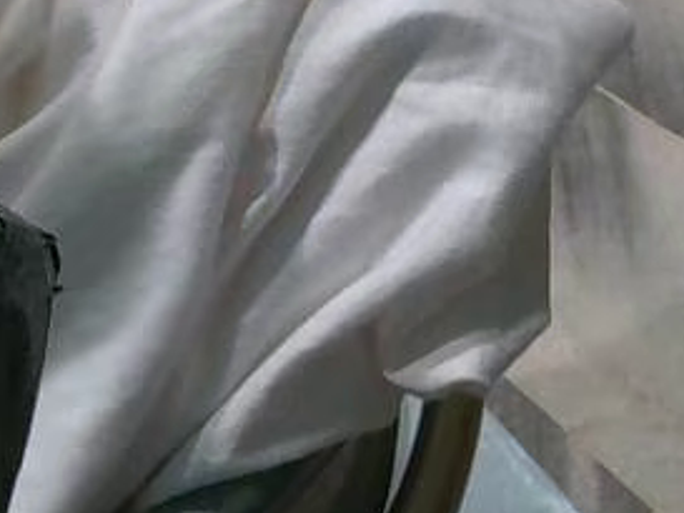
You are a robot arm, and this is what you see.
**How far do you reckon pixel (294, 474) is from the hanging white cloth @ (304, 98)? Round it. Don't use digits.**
seven centimetres

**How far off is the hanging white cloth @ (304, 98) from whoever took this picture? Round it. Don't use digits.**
eighteen centimetres

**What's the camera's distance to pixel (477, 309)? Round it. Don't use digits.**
eighteen centimetres

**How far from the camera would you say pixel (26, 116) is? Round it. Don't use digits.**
seventeen centimetres

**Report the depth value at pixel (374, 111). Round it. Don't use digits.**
eighteen centimetres

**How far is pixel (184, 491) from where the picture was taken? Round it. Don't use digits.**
eighteen centimetres

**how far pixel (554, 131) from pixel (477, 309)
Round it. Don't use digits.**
four centimetres

